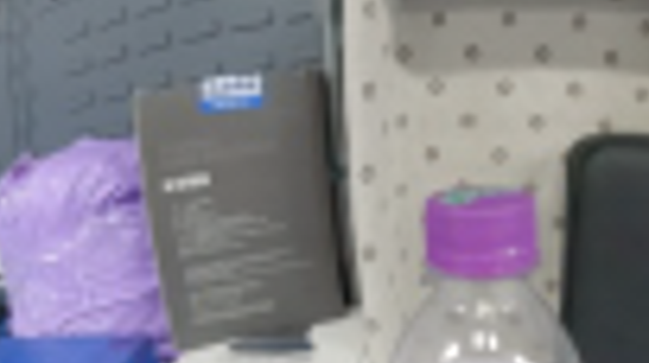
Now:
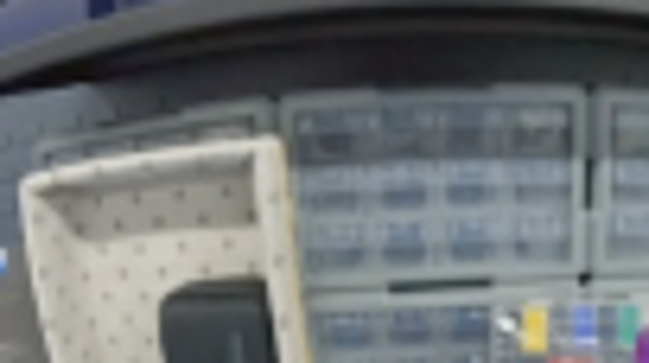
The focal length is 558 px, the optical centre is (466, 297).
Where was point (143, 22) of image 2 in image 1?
out of view
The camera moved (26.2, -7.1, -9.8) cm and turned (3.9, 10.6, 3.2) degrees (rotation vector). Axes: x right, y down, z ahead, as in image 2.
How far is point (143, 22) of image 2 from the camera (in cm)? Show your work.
Match in image 1: out of view, so can't triangulate
Depth ≈ 29.2 cm
